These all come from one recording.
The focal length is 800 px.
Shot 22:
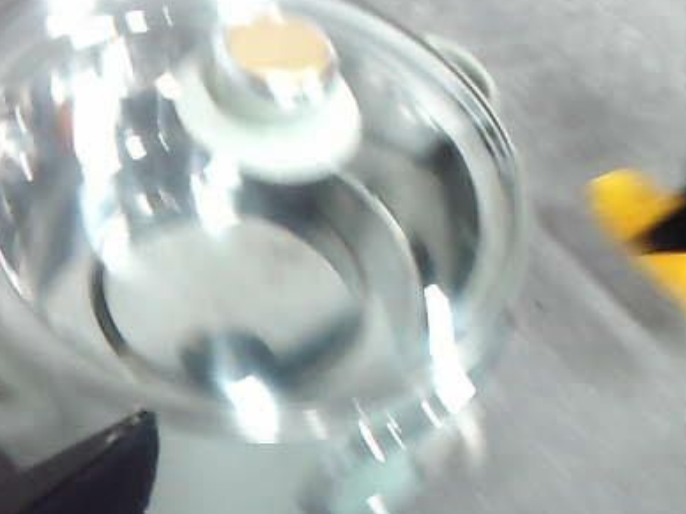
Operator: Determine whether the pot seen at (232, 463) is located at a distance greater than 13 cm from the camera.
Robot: Yep
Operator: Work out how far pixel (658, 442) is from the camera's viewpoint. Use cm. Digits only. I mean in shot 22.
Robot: 45.6
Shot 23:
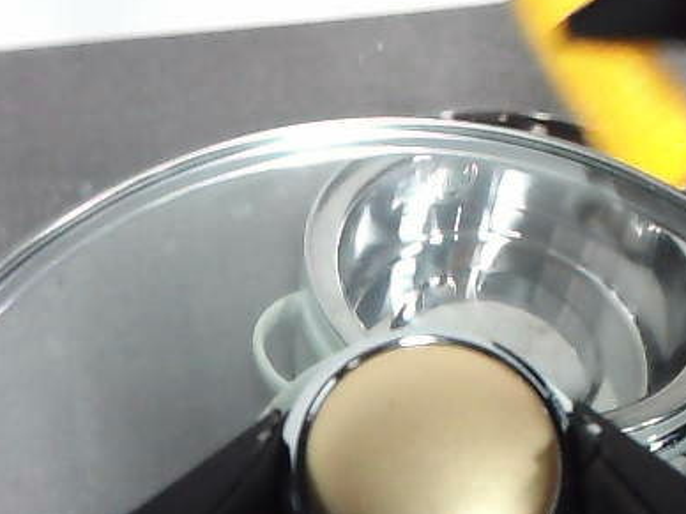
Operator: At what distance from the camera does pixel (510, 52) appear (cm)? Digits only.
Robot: 79.4
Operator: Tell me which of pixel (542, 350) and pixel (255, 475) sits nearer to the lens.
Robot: pixel (255, 475)
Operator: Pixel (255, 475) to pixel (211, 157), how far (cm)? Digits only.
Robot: 12.4
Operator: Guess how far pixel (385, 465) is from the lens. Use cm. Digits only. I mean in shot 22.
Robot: 31.6
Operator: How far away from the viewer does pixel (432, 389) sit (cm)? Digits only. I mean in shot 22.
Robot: 30.3
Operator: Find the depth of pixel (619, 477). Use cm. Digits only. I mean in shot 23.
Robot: 10.2
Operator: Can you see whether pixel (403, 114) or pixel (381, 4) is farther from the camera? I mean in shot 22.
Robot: pixel (381, 4)
